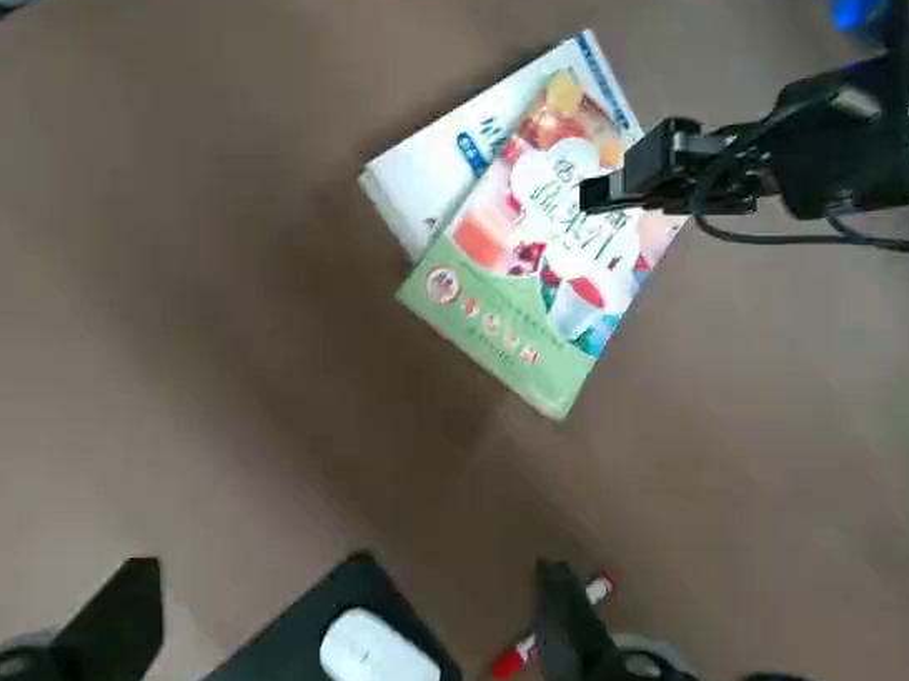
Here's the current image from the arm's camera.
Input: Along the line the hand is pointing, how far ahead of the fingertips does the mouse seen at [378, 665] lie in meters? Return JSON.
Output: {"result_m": 0.339}
